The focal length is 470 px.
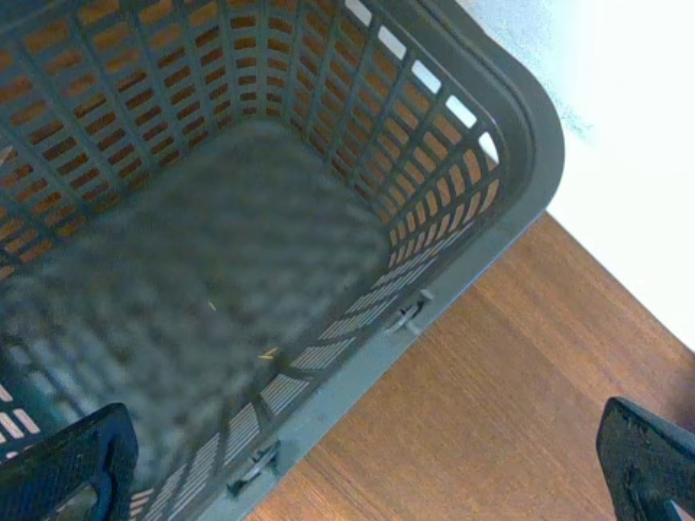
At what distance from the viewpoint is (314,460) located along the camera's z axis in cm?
47.4

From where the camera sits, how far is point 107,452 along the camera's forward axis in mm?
89

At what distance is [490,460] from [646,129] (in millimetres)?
371

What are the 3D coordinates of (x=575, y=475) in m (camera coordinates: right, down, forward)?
(0.255, 0.240, 0.509)

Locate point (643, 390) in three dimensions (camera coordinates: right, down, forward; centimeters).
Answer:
(36.0, 15.7, 54.9)

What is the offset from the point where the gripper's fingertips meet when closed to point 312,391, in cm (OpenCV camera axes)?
(-2.1, 2.9, 13.2)

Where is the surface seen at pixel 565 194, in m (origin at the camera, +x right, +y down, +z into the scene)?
(0.266, -0.081, 0.560)

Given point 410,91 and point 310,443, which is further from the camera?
point 410,91

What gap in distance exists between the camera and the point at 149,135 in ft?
1.43

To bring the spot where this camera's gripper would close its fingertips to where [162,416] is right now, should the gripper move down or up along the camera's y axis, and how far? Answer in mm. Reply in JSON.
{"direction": "down", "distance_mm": 108}

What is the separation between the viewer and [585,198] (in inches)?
21.26

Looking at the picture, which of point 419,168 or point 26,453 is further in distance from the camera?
point 419,168

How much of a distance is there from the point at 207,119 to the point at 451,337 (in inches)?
13.72

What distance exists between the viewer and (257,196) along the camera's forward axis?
50.0 centimetres

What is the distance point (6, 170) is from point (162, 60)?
13.9 centimetres

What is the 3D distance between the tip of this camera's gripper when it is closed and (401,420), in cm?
42.9

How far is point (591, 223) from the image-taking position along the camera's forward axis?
0.56m

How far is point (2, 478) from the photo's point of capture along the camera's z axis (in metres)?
0.07

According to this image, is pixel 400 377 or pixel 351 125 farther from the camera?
pixel 400 377

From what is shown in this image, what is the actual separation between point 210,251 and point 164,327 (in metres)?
0.09

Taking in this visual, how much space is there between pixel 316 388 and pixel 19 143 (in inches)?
11.02

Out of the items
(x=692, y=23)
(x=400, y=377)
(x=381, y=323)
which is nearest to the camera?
(x=381, y=323)

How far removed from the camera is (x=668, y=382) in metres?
0.56

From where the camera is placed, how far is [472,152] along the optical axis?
35.6 cm

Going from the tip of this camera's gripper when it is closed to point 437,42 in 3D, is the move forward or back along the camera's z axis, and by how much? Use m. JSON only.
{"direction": "forward", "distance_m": 0.206}

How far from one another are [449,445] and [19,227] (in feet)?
1.49

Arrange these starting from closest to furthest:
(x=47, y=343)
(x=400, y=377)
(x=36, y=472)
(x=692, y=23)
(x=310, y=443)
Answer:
1. (x=36, y=472)
2. (x=310, y=443)
3. (x=692, y=23)
4. (x=47, y=343)
5. (x=400, y=377)
